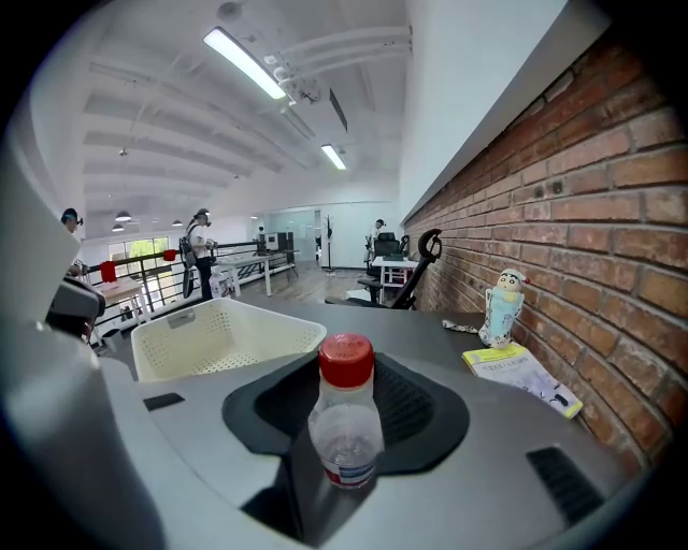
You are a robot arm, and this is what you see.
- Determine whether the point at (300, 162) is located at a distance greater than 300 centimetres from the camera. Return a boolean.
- true
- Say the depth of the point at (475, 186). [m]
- 0.617 metres
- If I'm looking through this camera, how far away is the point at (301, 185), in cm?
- 497.6 centimetres
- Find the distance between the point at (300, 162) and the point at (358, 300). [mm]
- 4708 millimetres
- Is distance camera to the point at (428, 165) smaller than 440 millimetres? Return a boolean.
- false
